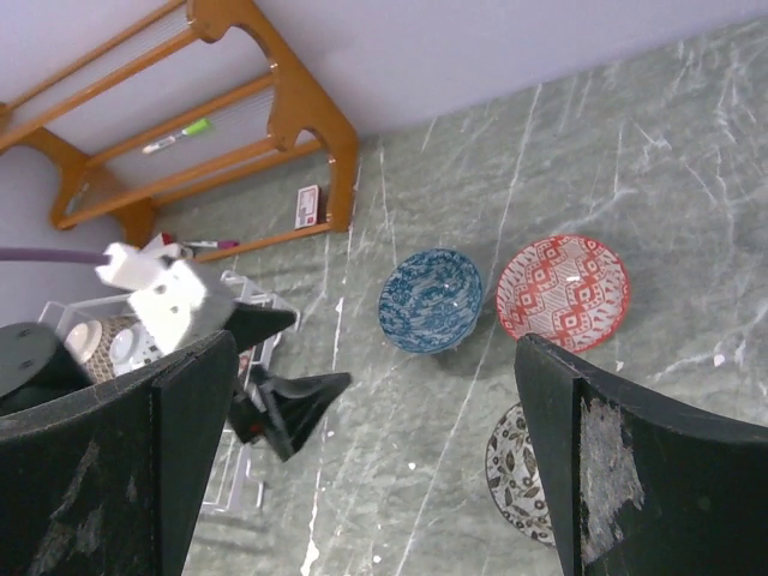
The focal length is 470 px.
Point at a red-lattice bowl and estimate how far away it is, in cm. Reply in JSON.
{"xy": [564, 288], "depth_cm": 47.8}
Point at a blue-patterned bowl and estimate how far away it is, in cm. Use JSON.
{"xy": [430, 300], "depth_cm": 54.6}
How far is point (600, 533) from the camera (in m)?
0.093
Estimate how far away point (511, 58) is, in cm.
59.6
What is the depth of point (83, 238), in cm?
85.6
